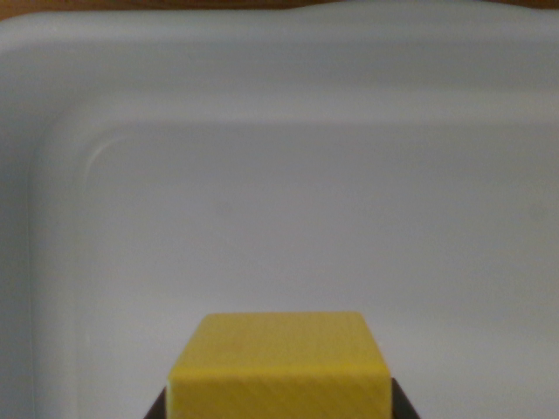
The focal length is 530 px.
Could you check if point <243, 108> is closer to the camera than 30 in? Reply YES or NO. YES
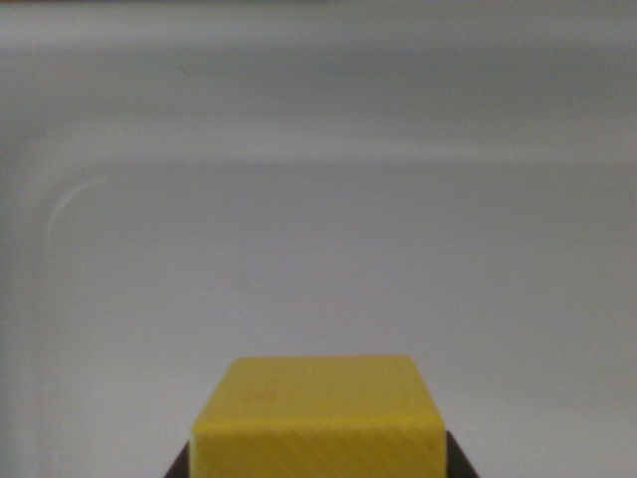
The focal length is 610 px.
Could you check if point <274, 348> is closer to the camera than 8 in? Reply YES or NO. NO
